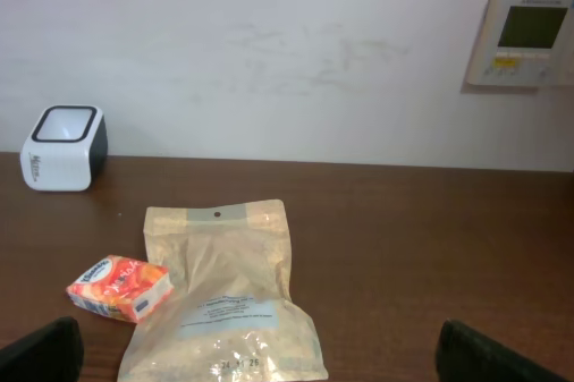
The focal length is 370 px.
1. Which way, right or left in the camera's view, would the beige pouch move if kicked on the side turned away from the packet at x=123, y=287?
left
2. To slide the packet at x=123, y=287 horizontally in the image until it touches the beige pouch, which way does the packet at x=123, y=287 move, left or right?
right
